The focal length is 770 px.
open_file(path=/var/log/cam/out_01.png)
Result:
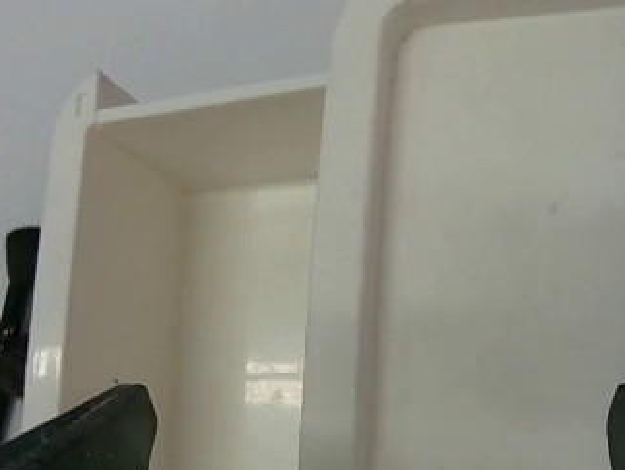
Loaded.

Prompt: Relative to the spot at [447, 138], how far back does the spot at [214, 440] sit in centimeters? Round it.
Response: 8cm

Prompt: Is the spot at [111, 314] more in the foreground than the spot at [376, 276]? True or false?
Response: false

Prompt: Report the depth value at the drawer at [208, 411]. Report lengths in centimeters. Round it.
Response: 29cm

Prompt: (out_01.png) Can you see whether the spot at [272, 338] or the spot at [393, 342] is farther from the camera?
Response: the spot at [272, 338]

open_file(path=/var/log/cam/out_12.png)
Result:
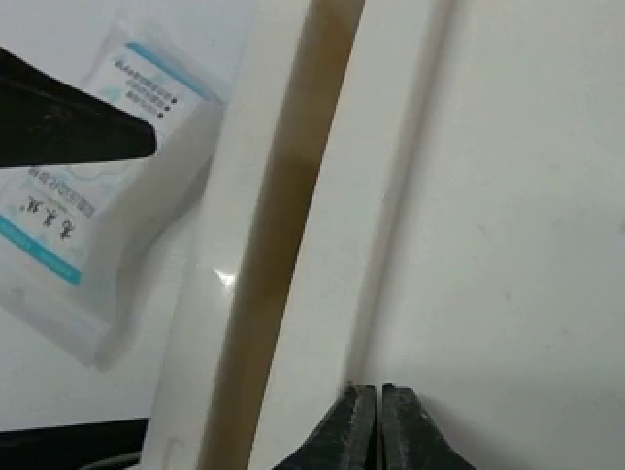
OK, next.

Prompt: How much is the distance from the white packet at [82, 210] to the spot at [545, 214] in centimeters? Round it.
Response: 30cm

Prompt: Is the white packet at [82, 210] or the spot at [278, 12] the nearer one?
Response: the spot at [278, 12]

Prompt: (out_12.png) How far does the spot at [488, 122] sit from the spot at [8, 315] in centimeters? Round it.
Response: 36cm

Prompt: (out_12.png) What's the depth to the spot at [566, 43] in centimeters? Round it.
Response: 16cm

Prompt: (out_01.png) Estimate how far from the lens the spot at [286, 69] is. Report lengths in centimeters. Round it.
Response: 51cm

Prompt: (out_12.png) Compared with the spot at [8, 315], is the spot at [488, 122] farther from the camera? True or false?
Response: false

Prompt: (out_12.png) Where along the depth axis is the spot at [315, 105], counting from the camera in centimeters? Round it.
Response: 19cm

